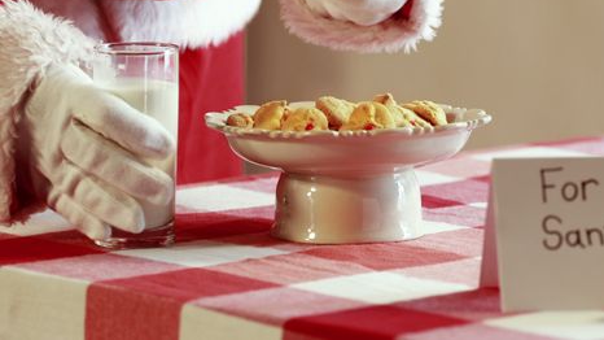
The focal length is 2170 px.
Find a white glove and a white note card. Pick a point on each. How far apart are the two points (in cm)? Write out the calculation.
White glove: at (91, 153), depth ≈ 148.3 cm
White note card: at (592, 227), depth ≈ 135.2 cm
Offset in the image plane ≈ 33.4 cm
Depth offset = 148.3 - 135.2 = 13.1 cm
Total distance = √(offset in the image plane² + depth offset²) = √(33.4² + 13.1²) = 35.9 cm
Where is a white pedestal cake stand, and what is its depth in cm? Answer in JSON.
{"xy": [348, 174], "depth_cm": 152.6}
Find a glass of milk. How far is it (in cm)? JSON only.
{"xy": [156, 101], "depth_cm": 150.8}
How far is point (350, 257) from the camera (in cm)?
147.6
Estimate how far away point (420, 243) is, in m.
1.529
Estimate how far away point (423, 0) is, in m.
1.756
